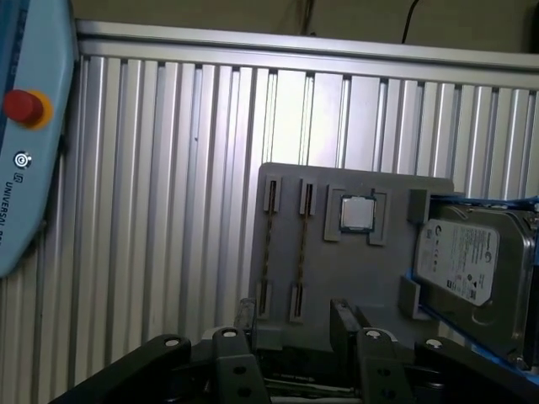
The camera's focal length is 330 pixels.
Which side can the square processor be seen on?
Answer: right
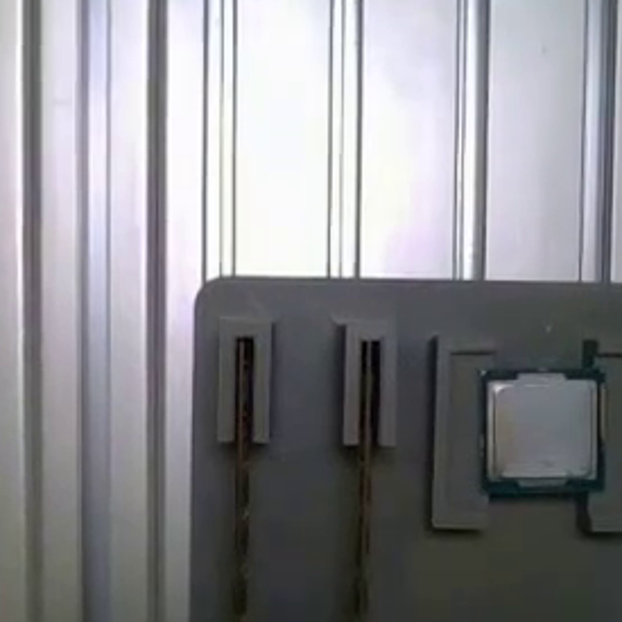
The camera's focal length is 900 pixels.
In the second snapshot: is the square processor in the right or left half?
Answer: right
